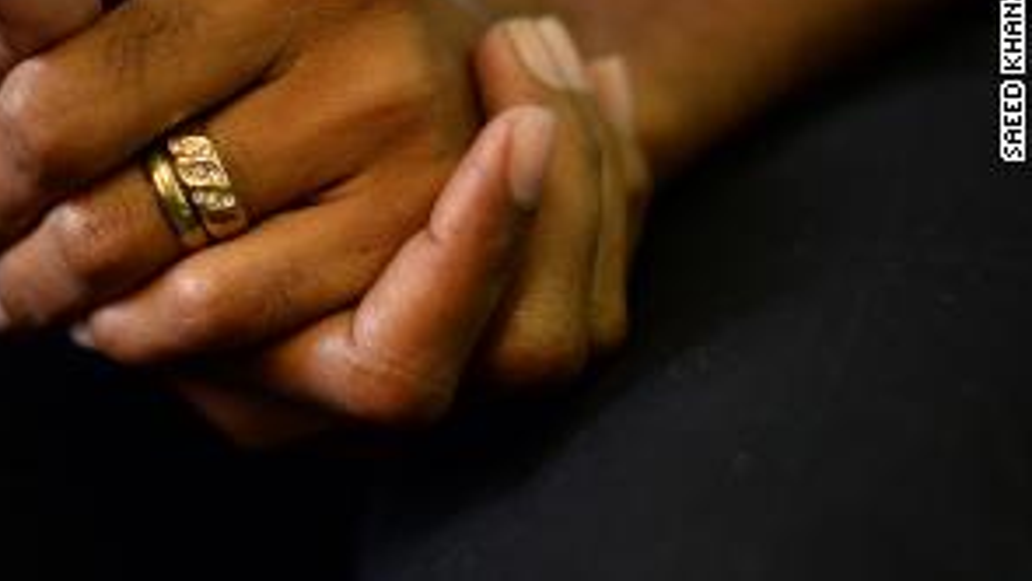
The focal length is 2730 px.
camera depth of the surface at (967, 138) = 50.0cm
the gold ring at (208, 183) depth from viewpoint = 45.5cm
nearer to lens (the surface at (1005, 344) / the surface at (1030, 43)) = the surface at (1005, 344)
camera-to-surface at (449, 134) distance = 46.3cm
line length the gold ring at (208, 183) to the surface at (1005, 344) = 13.3cm
